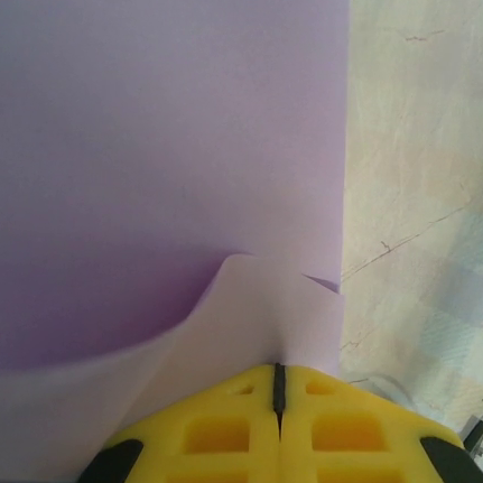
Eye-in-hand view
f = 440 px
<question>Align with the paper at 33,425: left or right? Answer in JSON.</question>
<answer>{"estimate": "left"}</answer>
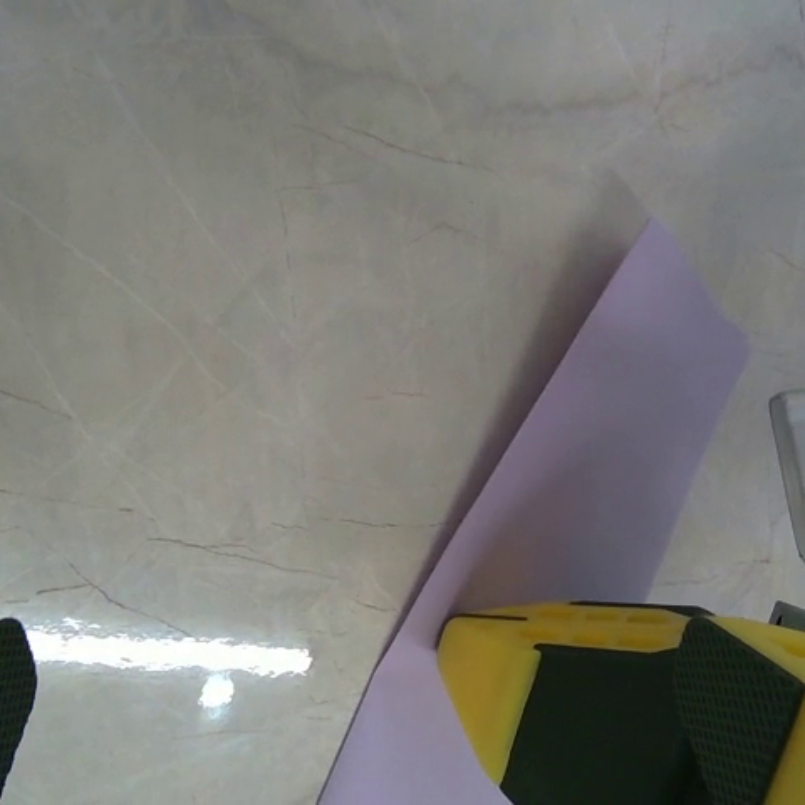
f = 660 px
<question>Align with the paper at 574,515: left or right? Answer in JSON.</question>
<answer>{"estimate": "right"}</answer>
